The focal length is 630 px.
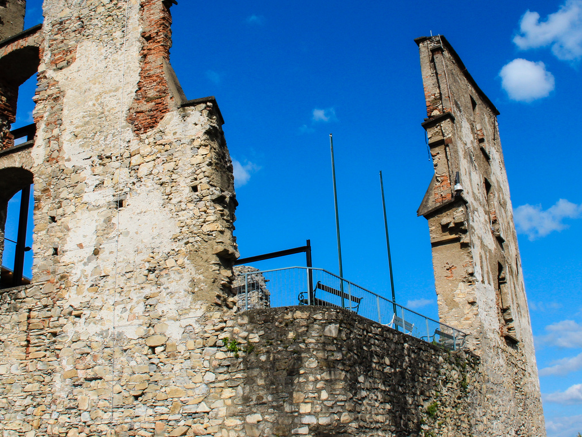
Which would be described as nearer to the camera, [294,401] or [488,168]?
[294,401]

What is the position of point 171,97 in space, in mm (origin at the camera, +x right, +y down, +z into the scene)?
(-2220, -2245, 11703)

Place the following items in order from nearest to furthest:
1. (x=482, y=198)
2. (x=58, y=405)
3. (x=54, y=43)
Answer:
(x=58, y=405) < (x=54, y=43) < (x=482, y=198)

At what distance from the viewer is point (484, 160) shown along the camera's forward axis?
2002 centimetres

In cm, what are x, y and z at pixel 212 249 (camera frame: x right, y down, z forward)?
(-130, 51, 1057)

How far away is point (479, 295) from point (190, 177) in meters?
7.96

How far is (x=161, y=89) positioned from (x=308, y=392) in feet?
20.4

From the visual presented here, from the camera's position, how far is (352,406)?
30.8 feet

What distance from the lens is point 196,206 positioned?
10.8 m

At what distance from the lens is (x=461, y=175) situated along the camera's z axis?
1631 centimetres

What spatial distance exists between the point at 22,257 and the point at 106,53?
16.9 ft

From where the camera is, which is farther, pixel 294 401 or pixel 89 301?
pixel 89 301

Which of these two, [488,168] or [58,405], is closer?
[58,405]

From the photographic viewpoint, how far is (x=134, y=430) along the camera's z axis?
10.2m

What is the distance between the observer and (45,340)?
37.5ft

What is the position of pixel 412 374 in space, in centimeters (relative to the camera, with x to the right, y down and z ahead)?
(220, 281, 1159)

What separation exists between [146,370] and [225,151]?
3967mm

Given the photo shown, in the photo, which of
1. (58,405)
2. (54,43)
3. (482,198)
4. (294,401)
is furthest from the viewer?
(482,198)

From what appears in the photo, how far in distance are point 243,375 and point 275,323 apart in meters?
0.91

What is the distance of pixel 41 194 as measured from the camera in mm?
12418

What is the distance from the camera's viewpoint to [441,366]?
1293cm

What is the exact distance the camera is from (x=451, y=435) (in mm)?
12417

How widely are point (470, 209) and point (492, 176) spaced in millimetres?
4874
